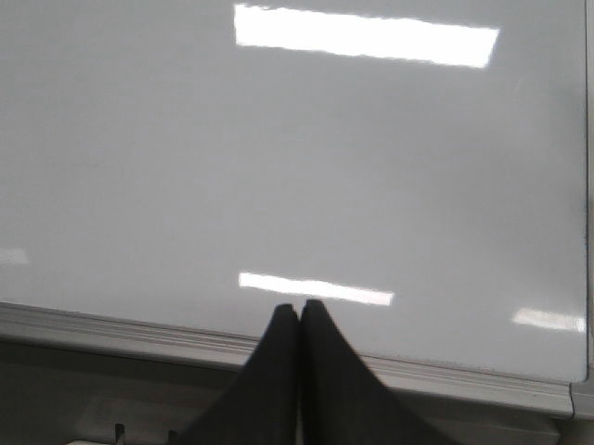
Looking through the camera, pixel [277, 211] is about 29 cm away.
For pixel [468, 273] versus pixel [300, 346], the deeper object is pixel [468, 273].
distance from pixel [559, 220] to pixel [559, 338] is roughly 7 cm
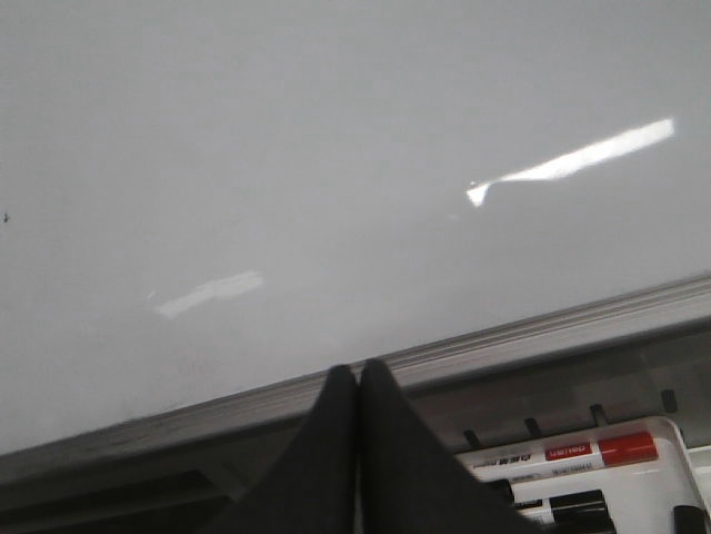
Looking through the camera, pixel [663, 493] is about 29 cm away.
For pixel [357, 266] versus pixel [57, 107], the deeper object is pixel [57, 107].
distance from pixel [657, 186] to pixel [314, 80] is roughly 17 cm
